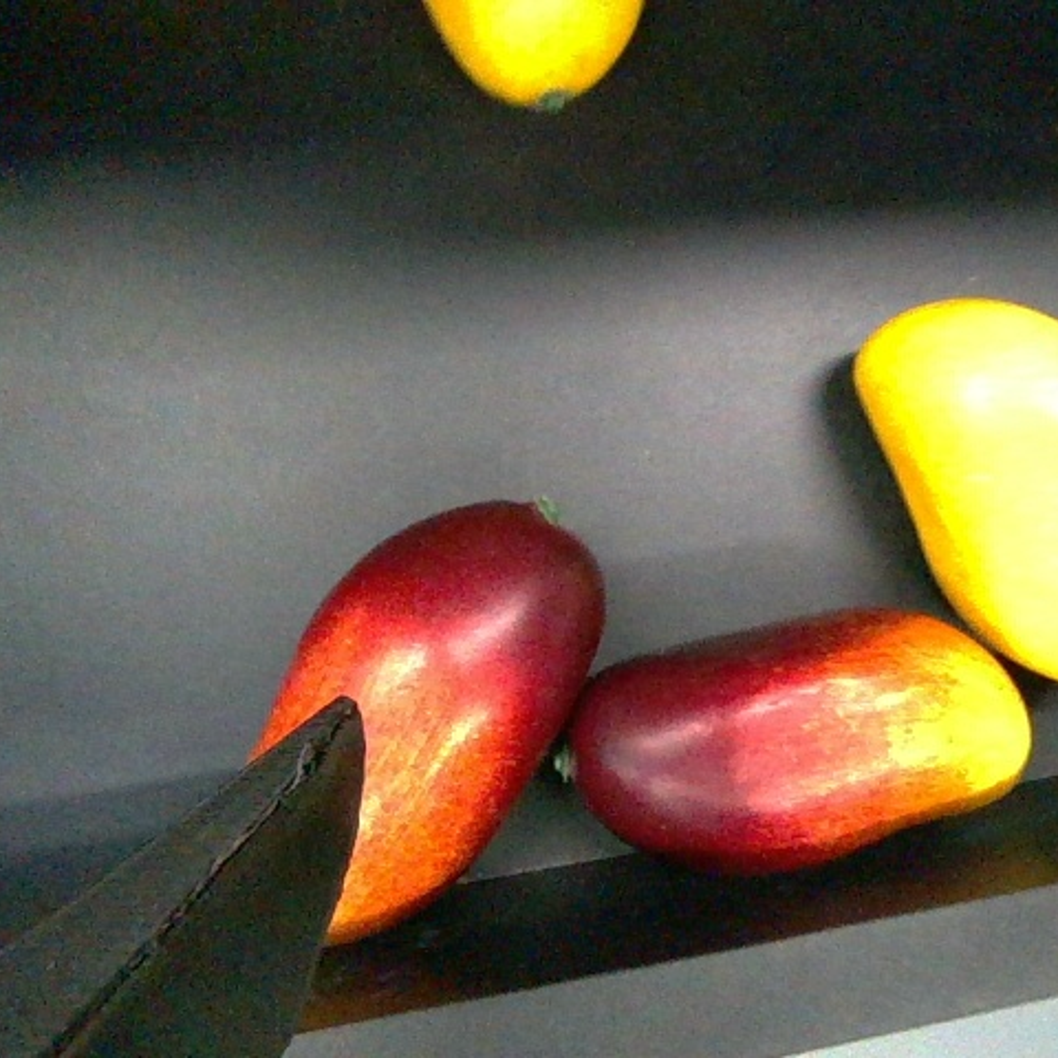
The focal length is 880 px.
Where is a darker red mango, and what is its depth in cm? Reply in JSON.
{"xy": [441, 708], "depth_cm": 19.0}
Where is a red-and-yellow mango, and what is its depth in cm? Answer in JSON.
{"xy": [794, 739], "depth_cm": 20.6}
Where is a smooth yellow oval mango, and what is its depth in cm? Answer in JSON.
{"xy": [1037, 497], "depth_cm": 22.0}
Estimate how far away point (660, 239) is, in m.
0.26
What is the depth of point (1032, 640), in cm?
22.8
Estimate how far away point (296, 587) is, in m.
0.24
